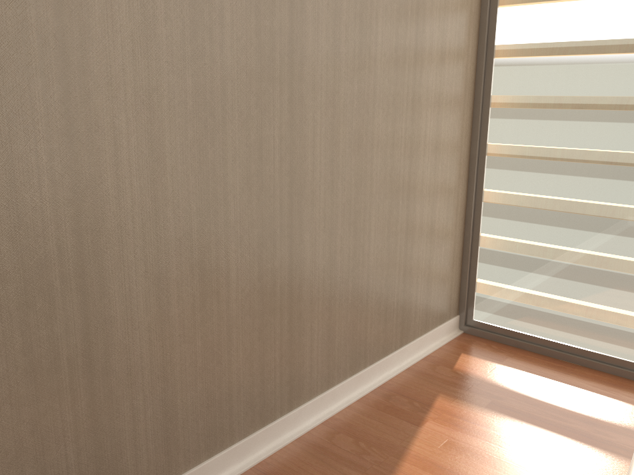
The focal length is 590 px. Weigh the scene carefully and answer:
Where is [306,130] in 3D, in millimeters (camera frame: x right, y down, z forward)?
(-47, -472, 2617)

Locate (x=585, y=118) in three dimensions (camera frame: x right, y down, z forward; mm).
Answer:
(1551, -689, 3438)

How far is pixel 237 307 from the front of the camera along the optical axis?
96.9 inches

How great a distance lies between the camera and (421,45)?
3.23 meters

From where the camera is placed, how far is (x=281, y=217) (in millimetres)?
2580

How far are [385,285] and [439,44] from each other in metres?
1.41

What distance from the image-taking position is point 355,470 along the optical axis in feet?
8.56

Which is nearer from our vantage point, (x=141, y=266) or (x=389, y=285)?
(x=141, y=266)

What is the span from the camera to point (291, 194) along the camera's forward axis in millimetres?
2610

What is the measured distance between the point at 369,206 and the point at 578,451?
153 centimetres

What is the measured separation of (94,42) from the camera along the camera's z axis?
180 cm

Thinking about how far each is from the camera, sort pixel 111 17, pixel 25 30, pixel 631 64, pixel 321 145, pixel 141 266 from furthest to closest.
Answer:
pixel 631 64 → pixel 321 145 → pixel 141 266 → pixel 111 17 → pixel 25 30

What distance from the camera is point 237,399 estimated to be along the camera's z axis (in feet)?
8.36

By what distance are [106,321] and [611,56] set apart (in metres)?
2.98

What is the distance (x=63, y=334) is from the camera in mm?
1874

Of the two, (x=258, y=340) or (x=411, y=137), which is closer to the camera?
(x=258, y=340)

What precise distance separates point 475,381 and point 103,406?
86.5 inches

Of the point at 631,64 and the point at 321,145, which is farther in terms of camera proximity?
the point at 631,64

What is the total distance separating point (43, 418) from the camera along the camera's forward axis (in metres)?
1.87

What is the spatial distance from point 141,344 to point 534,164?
2.65m

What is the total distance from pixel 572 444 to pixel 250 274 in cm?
175

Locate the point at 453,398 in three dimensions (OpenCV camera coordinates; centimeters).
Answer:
(75, 88, 325)

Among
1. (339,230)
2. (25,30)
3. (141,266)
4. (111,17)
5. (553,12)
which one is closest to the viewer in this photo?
(25,30)
